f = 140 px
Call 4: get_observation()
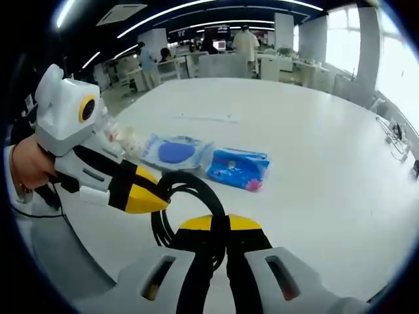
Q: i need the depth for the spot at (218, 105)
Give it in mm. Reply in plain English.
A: Somewhere near 582 millimetres.
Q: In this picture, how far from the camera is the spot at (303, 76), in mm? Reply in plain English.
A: The spot at (303, 76) sits about 2775 millimetres away.
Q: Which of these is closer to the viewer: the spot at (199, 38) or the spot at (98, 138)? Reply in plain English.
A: The spot at (98, 138) is nearer the lens.
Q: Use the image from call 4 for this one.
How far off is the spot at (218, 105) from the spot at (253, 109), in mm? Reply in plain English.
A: That's roughly 155 millimetres.
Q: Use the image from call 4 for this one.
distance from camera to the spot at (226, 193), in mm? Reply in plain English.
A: Looks like 283 millimetres.
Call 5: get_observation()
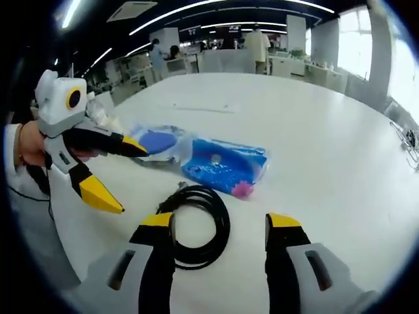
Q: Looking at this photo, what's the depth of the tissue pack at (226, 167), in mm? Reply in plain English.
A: Around 234 millimetres.
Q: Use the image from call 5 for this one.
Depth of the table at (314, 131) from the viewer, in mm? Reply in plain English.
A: Depth: 301 millimetres.
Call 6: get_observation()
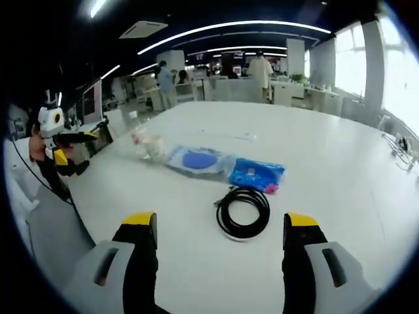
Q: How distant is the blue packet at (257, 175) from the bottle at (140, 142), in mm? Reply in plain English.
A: That's roughly 389 millimetres.
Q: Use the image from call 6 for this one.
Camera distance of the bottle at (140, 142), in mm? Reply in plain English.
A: Its depth is about 430 millimetres.
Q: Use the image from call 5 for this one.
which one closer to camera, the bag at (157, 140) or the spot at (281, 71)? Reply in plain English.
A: The nearer one is the bag at (157, 140).
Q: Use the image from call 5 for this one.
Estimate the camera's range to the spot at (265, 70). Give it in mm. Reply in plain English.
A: Estimated at 2329 millimetres.
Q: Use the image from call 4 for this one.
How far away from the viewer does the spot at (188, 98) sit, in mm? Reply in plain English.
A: About 680 millimetres.
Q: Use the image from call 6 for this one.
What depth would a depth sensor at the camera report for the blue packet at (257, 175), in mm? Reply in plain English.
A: Around 346 millimetres.
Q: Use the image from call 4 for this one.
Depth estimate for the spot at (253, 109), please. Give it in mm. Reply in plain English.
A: Around 533 millimetres.
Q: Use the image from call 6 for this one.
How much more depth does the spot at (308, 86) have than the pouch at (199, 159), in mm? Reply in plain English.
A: I'd say 2053 millimetres.
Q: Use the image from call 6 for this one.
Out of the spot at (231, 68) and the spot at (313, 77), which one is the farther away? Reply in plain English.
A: The spot at (313, 77), by depth.
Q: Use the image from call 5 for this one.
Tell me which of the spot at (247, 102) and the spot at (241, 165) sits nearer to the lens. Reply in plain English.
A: The closer one is the spot at (241, 165).
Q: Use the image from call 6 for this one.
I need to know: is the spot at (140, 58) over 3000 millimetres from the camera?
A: Yes
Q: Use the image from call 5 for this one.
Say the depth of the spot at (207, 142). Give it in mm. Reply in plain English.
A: 238 millimetres, roughly.
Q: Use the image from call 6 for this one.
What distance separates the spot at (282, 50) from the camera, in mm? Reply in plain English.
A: Approximately 4054 millimetres.
